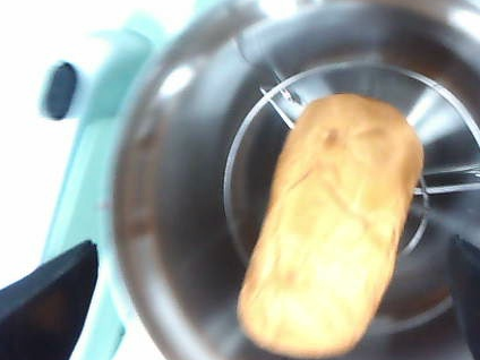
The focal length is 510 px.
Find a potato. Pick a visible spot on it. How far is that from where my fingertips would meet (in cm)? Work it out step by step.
Where the fingertips would meet: at (275, 255), depth ≈ 12.3 cm
Potato: at (319, 273), depth ≈ 16.2 cm
Forward = object depth - fingertip depth = 16.2 - 12.3 = 3.9 cm
Right of the fingertips ≈ 1.4 cm
Down from the fingertips ≈ 1.5 cm
Straight-line distance = sqrt(forward^2 + right^2 + down^2) = sqrt(3.9^2 + 1.4^2 + 1.5^2) = 4.4 cm
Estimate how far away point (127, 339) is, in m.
0.275
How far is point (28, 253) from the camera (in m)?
0.209
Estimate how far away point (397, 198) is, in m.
0.168
